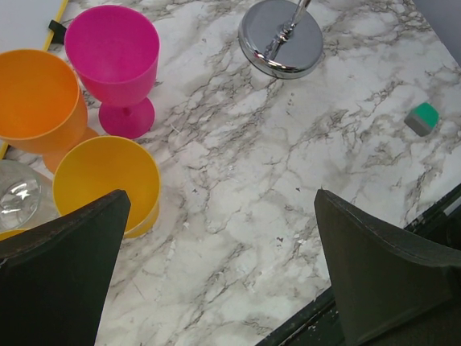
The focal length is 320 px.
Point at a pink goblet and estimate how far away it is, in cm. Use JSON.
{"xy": [113, 43], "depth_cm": 33.1}
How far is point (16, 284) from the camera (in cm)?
7.3
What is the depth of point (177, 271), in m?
0.40
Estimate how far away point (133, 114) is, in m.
0.44
